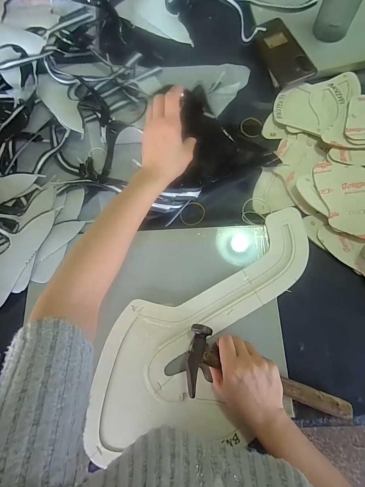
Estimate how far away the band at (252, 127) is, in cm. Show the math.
Endpoints: (239, 127), (262, 127)
Real size ~ 4.5 cm
Size in pixels = 262 - 239 = 23 px
Focal length ~ 250 px
Distance from the camera = focal length * real size / size in pixels = 250 * 4.5 / 23 = 48.9 cm
